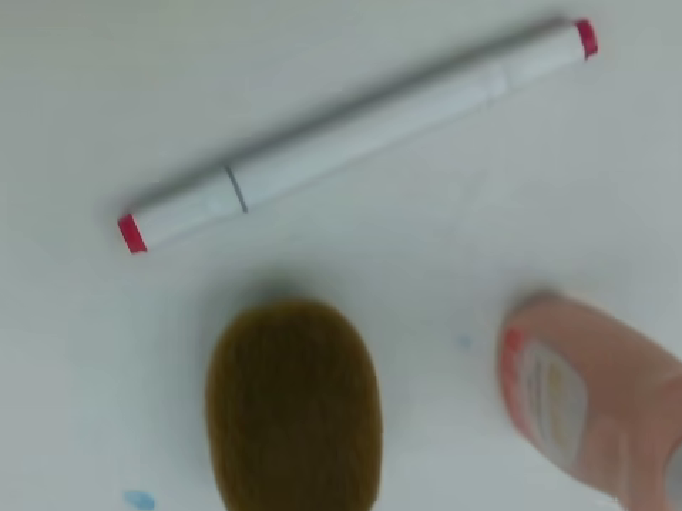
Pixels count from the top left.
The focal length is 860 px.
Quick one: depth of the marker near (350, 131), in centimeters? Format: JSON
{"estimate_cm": 26}
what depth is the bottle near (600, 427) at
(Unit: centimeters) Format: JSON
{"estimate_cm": 23}
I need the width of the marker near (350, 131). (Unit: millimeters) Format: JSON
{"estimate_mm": 13}
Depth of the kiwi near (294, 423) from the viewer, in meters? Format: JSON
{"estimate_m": 0.25}
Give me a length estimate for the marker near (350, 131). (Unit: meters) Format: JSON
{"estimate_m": 0.15}
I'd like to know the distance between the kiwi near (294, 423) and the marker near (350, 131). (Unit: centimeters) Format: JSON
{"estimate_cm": 9}
